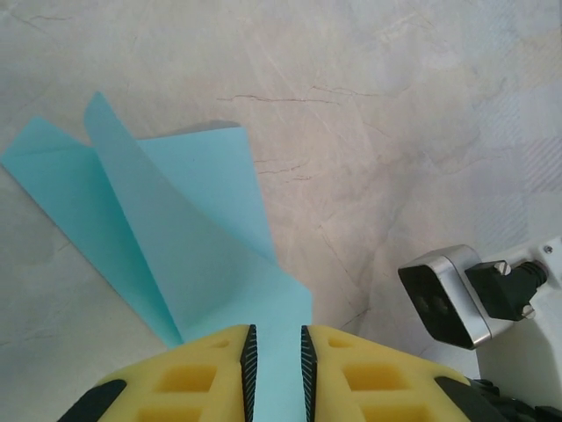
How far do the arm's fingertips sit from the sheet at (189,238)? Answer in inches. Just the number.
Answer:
2.0
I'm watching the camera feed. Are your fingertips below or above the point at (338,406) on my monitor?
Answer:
above
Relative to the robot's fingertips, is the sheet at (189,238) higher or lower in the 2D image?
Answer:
higher
